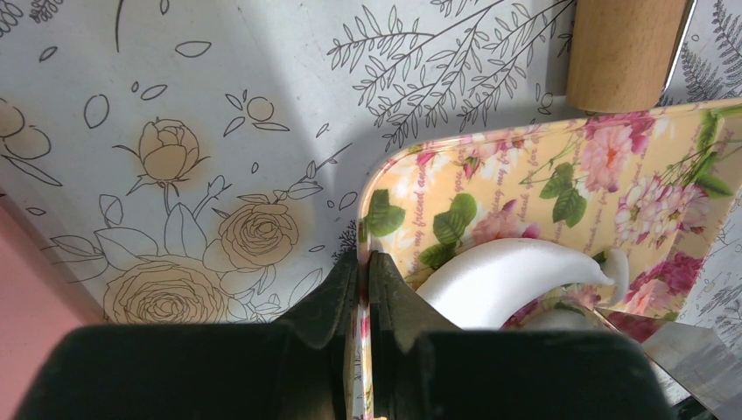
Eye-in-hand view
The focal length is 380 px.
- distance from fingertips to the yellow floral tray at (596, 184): 0.116 m
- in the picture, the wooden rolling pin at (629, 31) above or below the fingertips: above
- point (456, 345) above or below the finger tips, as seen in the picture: below
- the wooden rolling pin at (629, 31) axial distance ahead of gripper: 0.038 m
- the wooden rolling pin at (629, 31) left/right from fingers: right 0.083 m
